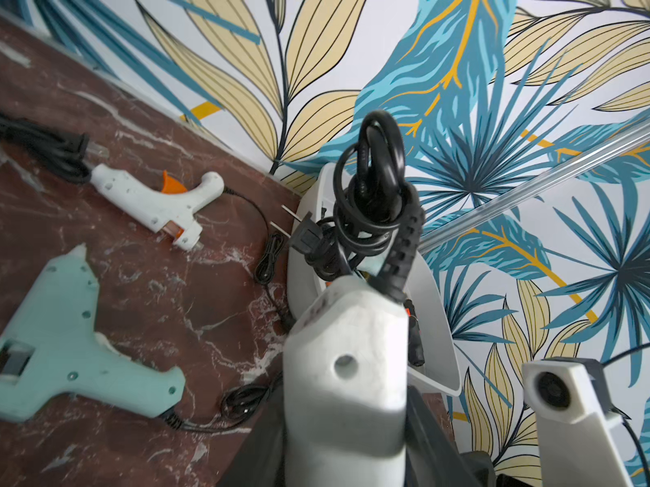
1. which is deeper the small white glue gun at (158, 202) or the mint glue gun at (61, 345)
The small white glue gun.
